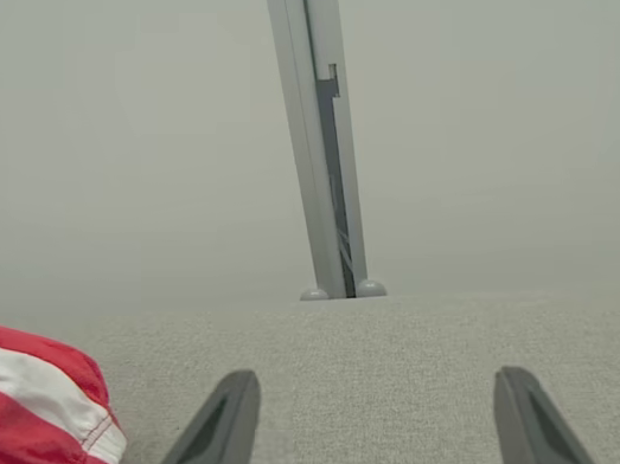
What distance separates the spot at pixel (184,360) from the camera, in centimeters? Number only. 38
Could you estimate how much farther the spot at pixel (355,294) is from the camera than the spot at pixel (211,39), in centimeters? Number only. 10
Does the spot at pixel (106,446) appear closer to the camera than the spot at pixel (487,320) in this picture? Yes
